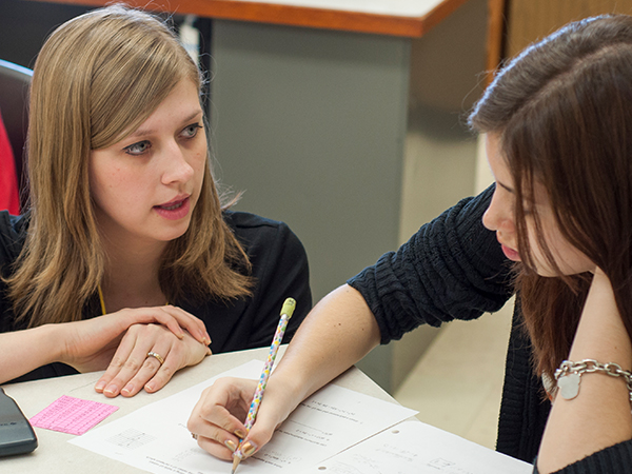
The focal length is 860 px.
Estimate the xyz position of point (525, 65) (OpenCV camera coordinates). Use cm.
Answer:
(21, -17, 86)

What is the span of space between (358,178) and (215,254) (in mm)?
1045

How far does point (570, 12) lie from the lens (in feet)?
14.0

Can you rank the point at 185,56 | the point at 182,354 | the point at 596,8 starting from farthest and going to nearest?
1. the point at 596,8
2. the point at 185,56
3. the point at 182,354

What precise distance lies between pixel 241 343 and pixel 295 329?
9 centimetres

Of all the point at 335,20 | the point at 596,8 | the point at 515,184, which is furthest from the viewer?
the point at 596,8

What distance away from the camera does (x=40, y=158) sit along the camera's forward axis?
1343 millimetres

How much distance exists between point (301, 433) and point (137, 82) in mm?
590

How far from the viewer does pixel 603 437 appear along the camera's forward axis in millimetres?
837

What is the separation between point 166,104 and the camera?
130cm

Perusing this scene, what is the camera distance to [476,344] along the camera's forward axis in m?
2.92

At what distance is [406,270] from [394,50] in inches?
46.8

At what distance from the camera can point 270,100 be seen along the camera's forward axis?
2.49m

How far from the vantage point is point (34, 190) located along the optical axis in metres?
1.38

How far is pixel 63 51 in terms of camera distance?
1312mm

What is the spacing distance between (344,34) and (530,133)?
1596mm

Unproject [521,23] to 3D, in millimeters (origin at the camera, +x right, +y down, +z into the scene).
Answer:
(1046, -1083, 4375)

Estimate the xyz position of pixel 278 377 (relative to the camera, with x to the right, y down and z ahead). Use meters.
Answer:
(-0.05, 0.17, 1.05)

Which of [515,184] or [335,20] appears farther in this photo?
[335,20]

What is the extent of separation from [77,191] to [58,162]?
5 centimetres

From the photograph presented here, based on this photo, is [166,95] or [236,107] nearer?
[166,95]

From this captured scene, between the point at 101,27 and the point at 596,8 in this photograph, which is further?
the point at 596,8

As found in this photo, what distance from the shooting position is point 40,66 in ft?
4.39
